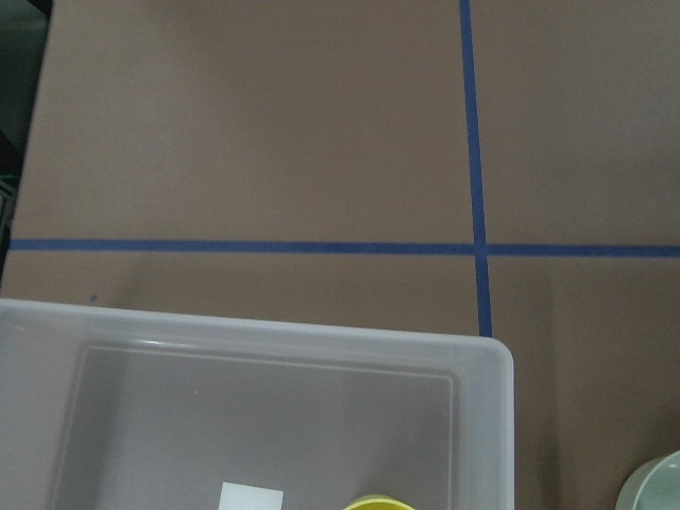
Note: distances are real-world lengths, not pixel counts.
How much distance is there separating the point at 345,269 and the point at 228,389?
13.0cm

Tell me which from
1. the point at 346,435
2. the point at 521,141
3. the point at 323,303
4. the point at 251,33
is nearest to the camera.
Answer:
the point at 346,435

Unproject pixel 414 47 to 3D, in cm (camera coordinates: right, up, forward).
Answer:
(6.8, 19.3, 45.2)

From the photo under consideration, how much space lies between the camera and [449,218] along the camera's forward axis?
408 millimetres

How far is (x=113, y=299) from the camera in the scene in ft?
1.311

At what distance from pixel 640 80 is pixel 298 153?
0.310 metres

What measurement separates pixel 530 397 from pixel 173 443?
0.879 feet

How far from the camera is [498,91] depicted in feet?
1.436

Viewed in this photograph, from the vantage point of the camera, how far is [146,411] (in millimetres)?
375

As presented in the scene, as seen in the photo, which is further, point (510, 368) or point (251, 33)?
point (251, 33)

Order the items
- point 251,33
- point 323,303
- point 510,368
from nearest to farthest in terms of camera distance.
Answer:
point 510,368 → point 323,303 → point 251,33

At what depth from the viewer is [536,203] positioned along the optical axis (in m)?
0.409

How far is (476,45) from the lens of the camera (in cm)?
45.1

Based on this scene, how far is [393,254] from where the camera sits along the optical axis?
0.402 m

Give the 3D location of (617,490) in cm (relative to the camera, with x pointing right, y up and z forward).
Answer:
(19.7, -16.5, 34.9)

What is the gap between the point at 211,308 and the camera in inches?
15.53

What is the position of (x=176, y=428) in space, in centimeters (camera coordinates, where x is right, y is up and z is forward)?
(-12.3, -12.8, 37.0)

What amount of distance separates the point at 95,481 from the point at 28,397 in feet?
0.262

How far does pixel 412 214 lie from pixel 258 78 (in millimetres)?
189

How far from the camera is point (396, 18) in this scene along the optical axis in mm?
461

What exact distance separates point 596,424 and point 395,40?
36.2 cm

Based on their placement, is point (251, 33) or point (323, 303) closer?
point (323, 303)

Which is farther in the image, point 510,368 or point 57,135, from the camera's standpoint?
point 57,135
